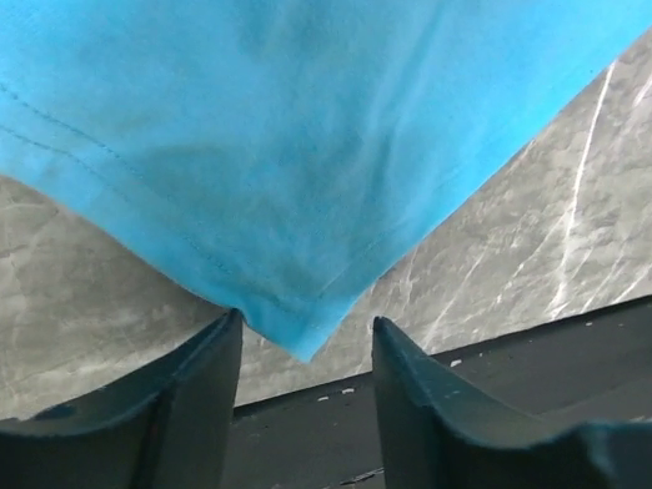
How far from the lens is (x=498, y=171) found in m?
0.166

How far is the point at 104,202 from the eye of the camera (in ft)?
0.400

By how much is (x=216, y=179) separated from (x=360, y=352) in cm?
9.5

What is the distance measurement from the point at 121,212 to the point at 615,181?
0.178 metres

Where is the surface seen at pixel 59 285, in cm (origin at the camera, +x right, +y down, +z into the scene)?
(-7.2, 1.1, 13.0)

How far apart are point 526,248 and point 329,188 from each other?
0.094 metres

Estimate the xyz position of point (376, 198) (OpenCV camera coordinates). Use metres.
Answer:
(0.016, -0.014, 0.153)

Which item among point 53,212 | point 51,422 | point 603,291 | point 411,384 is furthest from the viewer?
point 603,291

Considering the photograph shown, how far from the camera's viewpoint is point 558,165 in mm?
174

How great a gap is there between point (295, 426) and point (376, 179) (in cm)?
11.0

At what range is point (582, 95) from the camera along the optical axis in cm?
16.1

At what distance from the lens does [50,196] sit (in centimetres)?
11.5

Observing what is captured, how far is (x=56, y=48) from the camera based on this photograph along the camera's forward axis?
0.333 feet

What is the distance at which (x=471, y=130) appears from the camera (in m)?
0.152

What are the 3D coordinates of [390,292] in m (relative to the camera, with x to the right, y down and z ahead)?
(0.024, 0.018, 0.178)

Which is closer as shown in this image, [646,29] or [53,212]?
[53,212]

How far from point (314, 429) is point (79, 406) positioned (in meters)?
0.141

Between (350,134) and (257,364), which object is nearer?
(350,134)

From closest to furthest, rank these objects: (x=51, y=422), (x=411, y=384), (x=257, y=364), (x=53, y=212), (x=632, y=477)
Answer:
(x=632, y=477)
(x=51, y=422)
(x=411, y=384)
(x=53, y=212)
(x=257, y=364)

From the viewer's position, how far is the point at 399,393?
9.5cm

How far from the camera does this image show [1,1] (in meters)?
0.094

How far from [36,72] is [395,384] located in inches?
3.88

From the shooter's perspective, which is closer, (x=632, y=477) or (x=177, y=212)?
(x=632, y=477)
